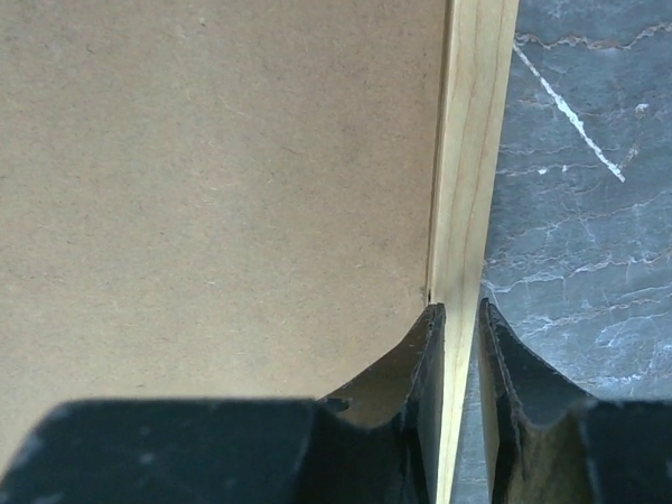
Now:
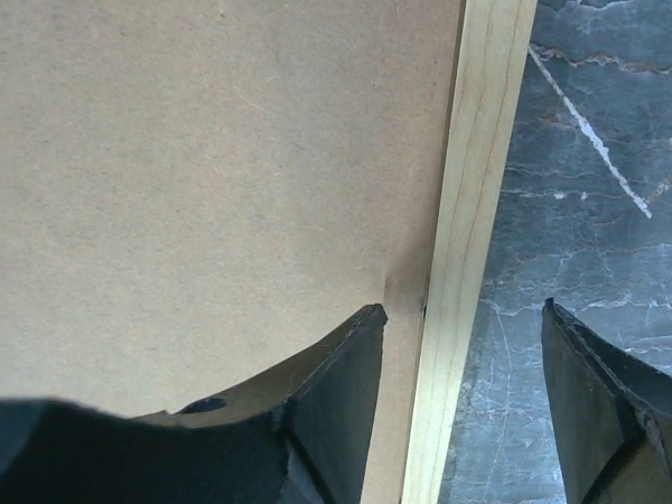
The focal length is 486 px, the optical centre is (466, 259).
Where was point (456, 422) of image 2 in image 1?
[465, 404]
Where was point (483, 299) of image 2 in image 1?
[481, 279]
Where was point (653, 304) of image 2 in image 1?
[631, 261]
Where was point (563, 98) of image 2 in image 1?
[540, 78]
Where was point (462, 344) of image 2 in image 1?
[468, 325]
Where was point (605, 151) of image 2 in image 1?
[580, 125]
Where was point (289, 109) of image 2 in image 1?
[279, 114]
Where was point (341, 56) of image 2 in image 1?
[330, 56]
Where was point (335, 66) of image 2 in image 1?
[324, 67]
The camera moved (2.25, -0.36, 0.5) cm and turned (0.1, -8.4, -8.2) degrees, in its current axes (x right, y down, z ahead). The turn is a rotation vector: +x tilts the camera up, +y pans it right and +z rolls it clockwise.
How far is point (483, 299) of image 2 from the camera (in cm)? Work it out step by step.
Match in image 1: (481, 279)
Lens distortion: small
Corrected for the turn = (481, 279) rotated by (-0.1, 8.4, 8.2) degrees = (550, 287)
Shift in x = 550 − 483 = 67 px
Pixels from centre = 550 − 466 = 84 px
Depth = (focal length × move right − pixels from centre × move ahead) / shift = (486 × 2.25 − 84 × 0.5) / 67 = (1093.5 − 42) / 67 = 1051.5 / 67 = 15.7 cm
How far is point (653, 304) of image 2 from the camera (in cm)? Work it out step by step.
Match in image 1: (631, 261)
Lens distortion: small
Corrected for the turn = (631, 261) rotated by (-0.1, 8.4, 8.2) degrees = (713, 292)
Shift in x = 713 − 653 = 60 px
Pixels from centre = 713 − 466 = 247 px
Depth = (focal length × move right − pixels from centre × move ahead) / shift = (486 × 2.25 − 247 × 0.5) / 60 = (1093.5 − 123.5) / 60 = 970 / 60 = 16.2 cm
